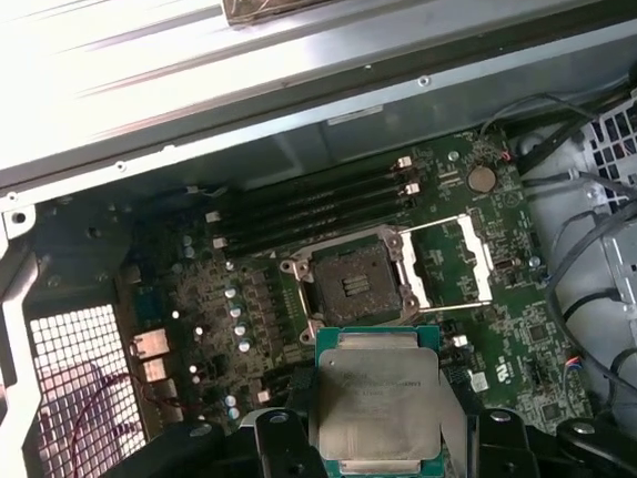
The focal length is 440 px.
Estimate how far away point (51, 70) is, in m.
0.376
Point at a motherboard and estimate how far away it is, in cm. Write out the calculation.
Location: (411, 236)
Edge pixels: (158, 369), (546, 272)
Apparent size = sqrt((546 - 158)^2 + (369 - 272)^2) = 400 px
Real size ≈ 28.5 cm
Distance from the camera = focal length * real size / apparent size = 440 * 28.5 / 400 = 31.4 cm
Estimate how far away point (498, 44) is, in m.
0.192
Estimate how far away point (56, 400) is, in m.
0.227
